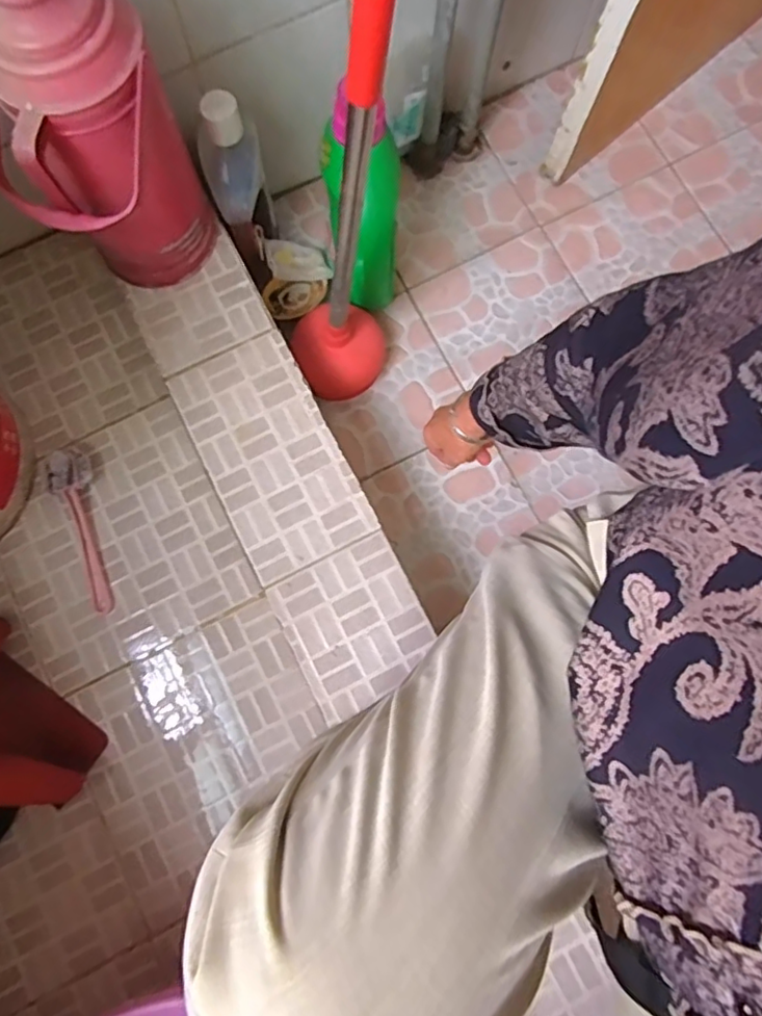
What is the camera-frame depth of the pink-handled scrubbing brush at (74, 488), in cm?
78.8
